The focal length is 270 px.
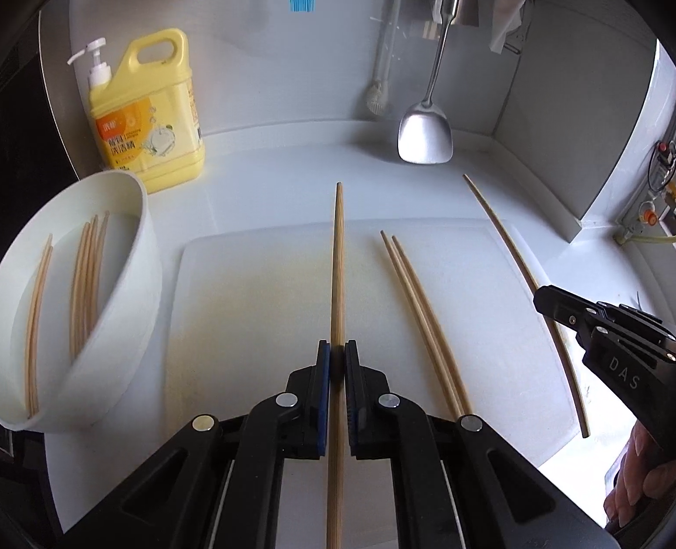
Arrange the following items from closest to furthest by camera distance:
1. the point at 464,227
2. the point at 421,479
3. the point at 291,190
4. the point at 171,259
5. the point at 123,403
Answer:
the point at 421,479
the point at 123,403
the point at 171,259
the point at 464,227
the point at 291,190

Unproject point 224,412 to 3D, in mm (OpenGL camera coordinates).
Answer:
(-76, -92, -151)

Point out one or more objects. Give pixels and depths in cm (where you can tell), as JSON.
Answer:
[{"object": "steel spatula", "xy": [425, 134], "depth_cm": 34.1}, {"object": "white bowl", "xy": [132, 295], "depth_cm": 14.0}, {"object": "brush", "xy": [378, 99], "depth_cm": 34.5}, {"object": "wooden chopstick", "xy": [338, 269]}, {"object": "white cutting board", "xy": [250, 304], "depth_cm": 20.2}, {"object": "yellow dish-soap bottle", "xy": [150, 116], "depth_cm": 21.5}]

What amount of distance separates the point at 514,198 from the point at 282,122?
1.296 feet

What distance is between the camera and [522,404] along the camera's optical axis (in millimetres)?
163

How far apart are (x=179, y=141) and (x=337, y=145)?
240 millimetres

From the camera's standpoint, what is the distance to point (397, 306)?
21.0 cm

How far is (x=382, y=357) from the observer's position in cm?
18.4

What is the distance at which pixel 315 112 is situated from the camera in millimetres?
363

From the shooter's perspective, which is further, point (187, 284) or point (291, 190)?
point (291, 190)

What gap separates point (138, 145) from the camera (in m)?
0.233

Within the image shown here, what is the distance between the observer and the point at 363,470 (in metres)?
0.136

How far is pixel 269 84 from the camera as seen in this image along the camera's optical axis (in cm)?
30.5

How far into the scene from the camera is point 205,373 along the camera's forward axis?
165 millimetres

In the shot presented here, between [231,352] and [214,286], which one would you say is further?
[214,286]

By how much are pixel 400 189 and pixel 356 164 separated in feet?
0.252

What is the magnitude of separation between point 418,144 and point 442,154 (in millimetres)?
47

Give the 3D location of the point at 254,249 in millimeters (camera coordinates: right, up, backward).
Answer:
(-76, 23, -235)
